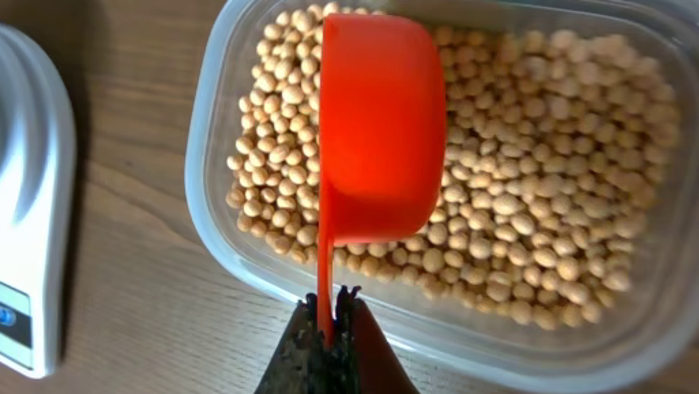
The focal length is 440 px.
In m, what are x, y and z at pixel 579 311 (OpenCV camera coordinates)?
(0.070, 0.035, 0.141)

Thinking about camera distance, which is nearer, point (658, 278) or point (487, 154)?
point (658, 278)

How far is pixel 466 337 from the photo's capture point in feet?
0.448

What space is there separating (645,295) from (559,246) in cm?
2.7

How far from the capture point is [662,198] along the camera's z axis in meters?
0.130

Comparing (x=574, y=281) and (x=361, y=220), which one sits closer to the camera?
(x=361, y=220)

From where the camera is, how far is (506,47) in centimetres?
14.6

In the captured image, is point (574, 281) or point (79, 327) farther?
point (79, 327)

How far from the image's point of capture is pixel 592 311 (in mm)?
137

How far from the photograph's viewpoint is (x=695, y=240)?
117 millimetres

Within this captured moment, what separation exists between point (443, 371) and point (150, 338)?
17.2 cm

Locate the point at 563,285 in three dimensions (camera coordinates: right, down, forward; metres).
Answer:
(0.068, 0.028, 0.146)

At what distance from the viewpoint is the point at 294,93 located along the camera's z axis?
162 millimetres

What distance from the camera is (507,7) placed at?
0.442ft

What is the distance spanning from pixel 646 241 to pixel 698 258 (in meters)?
0.016

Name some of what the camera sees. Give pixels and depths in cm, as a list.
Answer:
- tub (691, 306): 11.6 cm
- red scoop (379, 122): 9.1 cm
- beans (541, 197): 15.4 cm

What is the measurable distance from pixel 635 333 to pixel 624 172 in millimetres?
46

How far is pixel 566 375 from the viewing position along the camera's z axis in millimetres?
126
